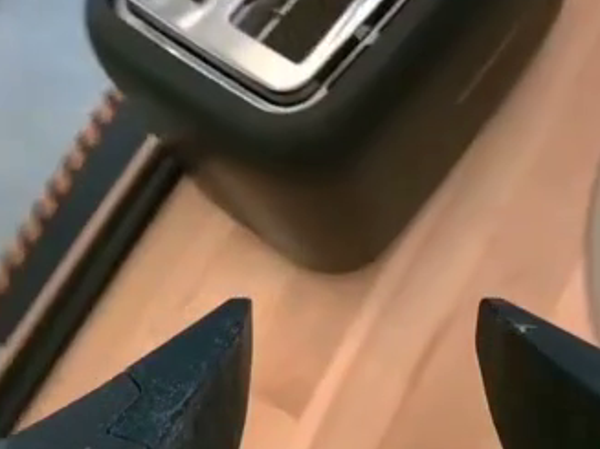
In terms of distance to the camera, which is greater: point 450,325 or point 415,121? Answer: point 450,325
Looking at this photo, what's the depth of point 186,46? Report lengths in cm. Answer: approximately 22.7 cm
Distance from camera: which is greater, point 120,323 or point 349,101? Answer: point 120,323
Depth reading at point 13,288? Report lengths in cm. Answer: approximately 40.5 cm
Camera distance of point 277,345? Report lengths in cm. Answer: approximately 36.7 cm
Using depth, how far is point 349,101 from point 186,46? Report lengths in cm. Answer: approximately 6.9 cm
